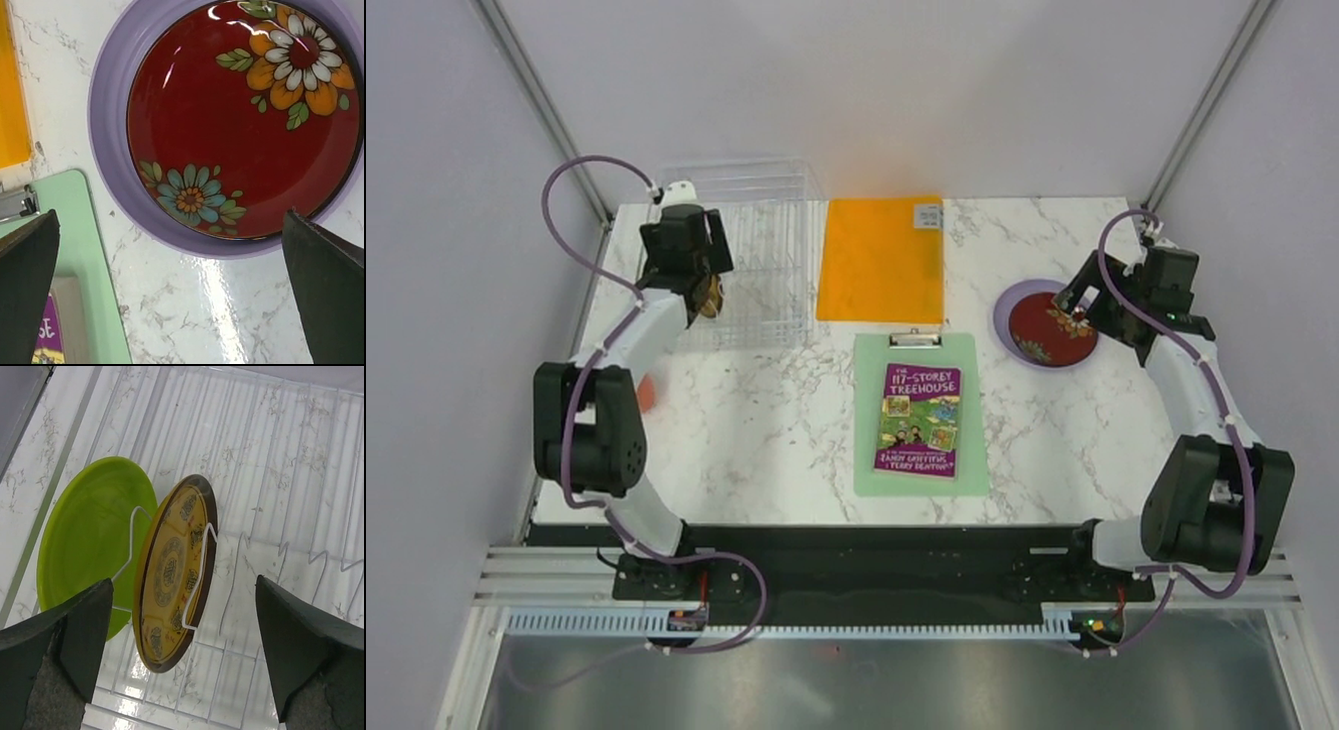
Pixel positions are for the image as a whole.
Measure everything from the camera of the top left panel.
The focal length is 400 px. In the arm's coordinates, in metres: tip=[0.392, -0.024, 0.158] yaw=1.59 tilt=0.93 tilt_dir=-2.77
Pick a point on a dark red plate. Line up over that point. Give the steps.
Dark red plate: at (227, 127)
Where the gripper would land: (251, 196)
Error right in the picture ≈ -0.017 m
Error up in the picture ≈ 0.047 m
Picture right, in the arm's axes = (cos(yaw), sin(yaw)) = (cos(1.59), sin(1.59)) = (-0.019, 1.000)
Picture up, in the arm's axes = (-sin(yaw), cos(yaw)) = (-1.000, -0.019)
Move = error right × picture right + error up × picture up = -0.017 × (-0.019, 1.000) + 0.047 × (-1.000, -0.019) = (-0.047, -0.018) m
Target = tip + move = (0.392, -0.024) + (-0.047, -0.018) = (0.345, -0.042) m
Length of the move = √((-0.047)² + (-0.018)²) = 0.050 m
Already lined up (within 0.02 m)? 0.050 ≥ 0.02, so no
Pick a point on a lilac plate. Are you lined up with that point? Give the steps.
Lilac plate: at (112, 98)
Where the gripper would land: (251, 196)
Error right in the picture ≈ -0.108 m
Error up in the picture ≈ 0.073 m
Picture right, in the arm's axes = (cos(yaw), sin(yaw)) = (cos(1.59), sin(1.59)) = (-0.019, 1.000)
Picture up, in the arm's axes = (-sin(yaw), cos(yaw)) = (-1.000, -0.019)
Move = error right × picture right + error up × picture up = -0.108 × (-0.019, 1.000) + 0.073 × (-1.000, -0.019) = (-0.071, -0.109) m
Target = tip + move = (0.392, -0.024) + (-0.071, -0.109) = (0.321, -0.133) m
Length of the move = √((-0.071)² + (-0.109)²) = 0.130 m
Lined up (within 0.02 m)? 0.130 ≥ 0.02, so no
